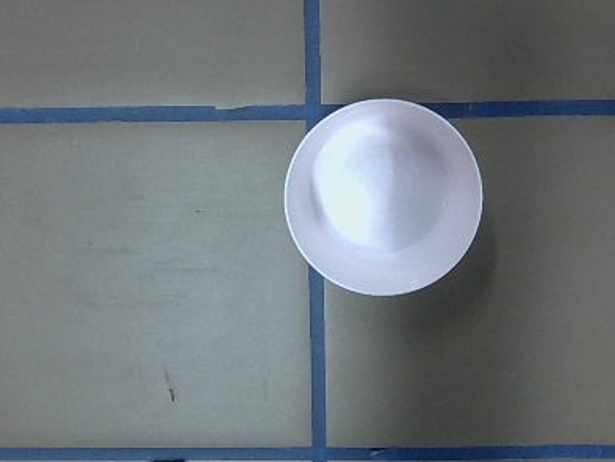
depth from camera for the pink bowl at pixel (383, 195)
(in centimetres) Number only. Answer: 47.9
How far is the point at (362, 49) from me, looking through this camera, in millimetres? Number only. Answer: 463
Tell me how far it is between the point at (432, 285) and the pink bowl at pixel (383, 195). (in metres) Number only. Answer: 0.070
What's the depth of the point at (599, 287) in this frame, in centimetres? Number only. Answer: 48.2
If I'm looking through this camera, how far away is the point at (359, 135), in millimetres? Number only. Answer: 468
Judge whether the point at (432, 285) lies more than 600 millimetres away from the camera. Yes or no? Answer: No
